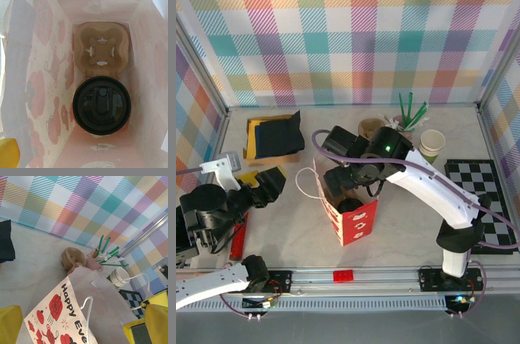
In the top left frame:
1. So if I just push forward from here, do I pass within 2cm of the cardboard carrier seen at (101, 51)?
No.
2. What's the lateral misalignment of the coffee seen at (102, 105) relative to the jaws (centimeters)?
Maybe 0.5cm to the left.
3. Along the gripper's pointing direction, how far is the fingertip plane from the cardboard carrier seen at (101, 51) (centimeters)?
Close to 30.1cm.
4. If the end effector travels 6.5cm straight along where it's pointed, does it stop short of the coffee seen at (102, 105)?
Yes.
